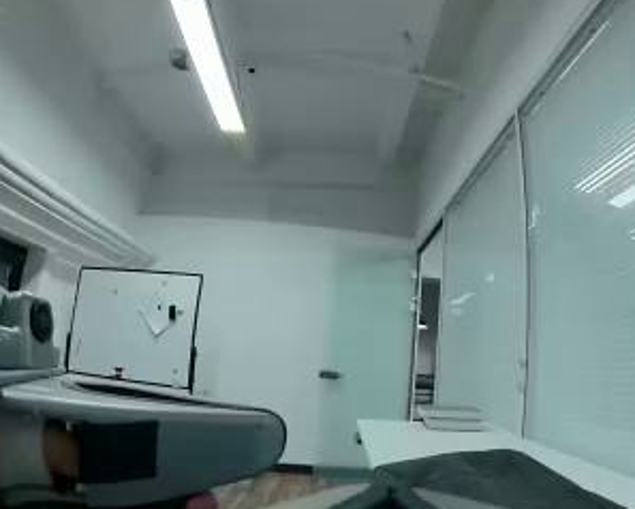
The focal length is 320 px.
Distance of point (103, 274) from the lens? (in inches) 112.7 inches from the camera.
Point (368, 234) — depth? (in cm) Estimated at 357.2 centimeters.
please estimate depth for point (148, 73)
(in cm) About 297.4 centimeters from the camera.
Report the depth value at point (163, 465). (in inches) 3.4 inches, roughly.
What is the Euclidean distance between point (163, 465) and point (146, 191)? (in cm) About 447.7 centimeters, straight-line.
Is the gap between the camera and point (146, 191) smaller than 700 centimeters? yes
